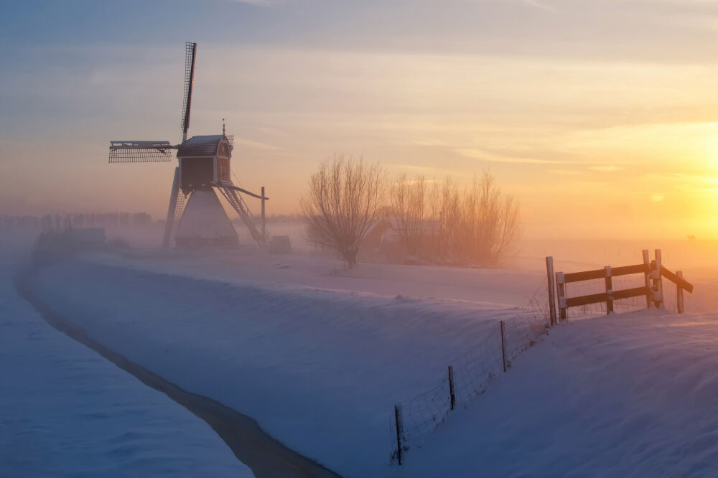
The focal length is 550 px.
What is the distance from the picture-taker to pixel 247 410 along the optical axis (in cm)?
1356

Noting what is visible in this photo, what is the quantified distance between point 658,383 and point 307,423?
23.1 ft

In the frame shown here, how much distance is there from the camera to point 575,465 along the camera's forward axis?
7.38 m

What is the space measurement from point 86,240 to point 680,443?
7177 cm

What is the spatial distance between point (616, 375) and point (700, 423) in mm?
1836

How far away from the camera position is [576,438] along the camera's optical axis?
7.91m

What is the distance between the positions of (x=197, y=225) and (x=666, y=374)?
48091 millimetres

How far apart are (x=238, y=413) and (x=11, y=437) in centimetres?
561

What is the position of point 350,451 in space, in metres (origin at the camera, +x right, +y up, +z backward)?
(-0.17, -4.10, -10.71)

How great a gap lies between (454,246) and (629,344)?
157 ft

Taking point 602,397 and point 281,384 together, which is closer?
point 602,397

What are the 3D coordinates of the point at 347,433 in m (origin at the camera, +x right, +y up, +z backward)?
(-0.22, -3.92, -11.19)

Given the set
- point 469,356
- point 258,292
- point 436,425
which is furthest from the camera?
point 258,292

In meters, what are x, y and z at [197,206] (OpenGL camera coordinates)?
(-14.84, 3.01, -51.06)

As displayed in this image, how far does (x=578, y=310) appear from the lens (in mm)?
15359

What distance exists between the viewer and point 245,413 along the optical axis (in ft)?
44.3

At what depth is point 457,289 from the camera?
30.6 m

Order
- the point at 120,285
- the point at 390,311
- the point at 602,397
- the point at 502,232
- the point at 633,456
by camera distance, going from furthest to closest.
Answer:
the point at 502,232 → the point at 120,285 → the point at 390,311 → the point at 602,397 → the point at 633,456

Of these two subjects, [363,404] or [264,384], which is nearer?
[363,404]

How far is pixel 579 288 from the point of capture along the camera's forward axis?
1042 inches

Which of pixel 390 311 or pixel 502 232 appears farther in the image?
pixel 502 232

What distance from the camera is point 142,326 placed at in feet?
72.4

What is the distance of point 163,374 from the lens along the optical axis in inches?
671
